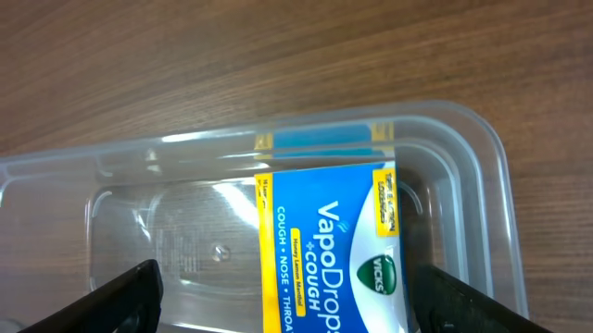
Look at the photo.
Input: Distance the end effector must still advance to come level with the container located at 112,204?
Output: around 157 mm
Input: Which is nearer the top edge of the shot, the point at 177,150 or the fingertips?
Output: the point at 177,150
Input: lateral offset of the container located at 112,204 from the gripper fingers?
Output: left 164 mm
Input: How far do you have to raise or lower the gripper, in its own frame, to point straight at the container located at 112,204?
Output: down 73 mm
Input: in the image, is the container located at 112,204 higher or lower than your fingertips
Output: higher
